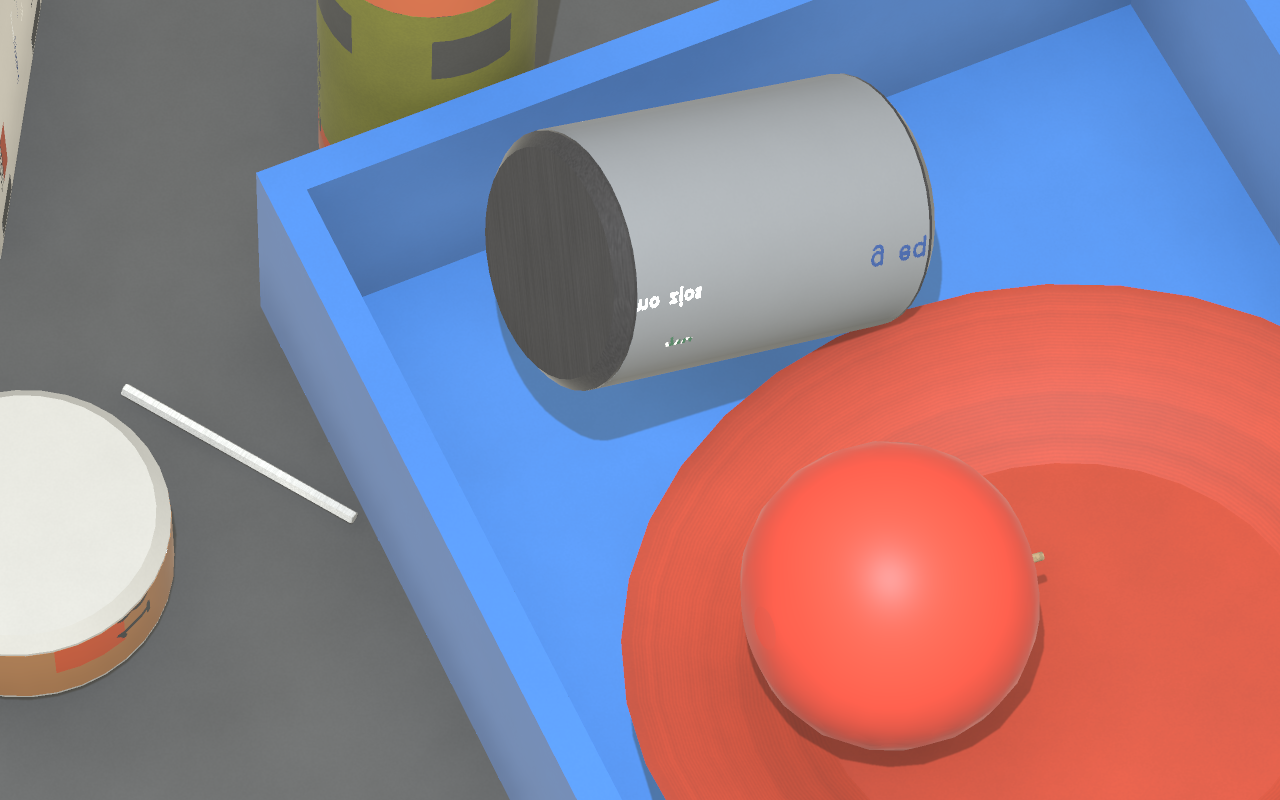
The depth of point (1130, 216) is 1.53 metres.
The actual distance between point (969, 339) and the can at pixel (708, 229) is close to 0.11 metres.
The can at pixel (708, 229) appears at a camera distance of 1.39 metres.
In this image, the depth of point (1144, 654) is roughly 1.40 metres.
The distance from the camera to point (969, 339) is 1.46 metres.
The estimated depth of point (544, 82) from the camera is 1.46 metres.
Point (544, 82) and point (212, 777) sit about 0.22 metres from each other.
